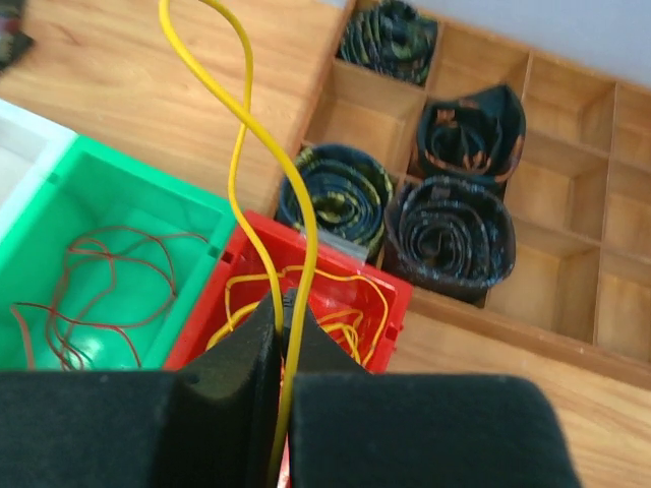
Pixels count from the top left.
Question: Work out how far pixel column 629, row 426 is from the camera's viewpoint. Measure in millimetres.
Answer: 360mm.

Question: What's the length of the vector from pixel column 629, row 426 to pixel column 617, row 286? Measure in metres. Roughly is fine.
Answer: 0.11m.

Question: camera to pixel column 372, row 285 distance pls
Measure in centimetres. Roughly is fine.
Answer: 28cm.

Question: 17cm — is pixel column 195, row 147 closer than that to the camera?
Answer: No.

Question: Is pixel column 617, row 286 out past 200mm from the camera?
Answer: Yes.

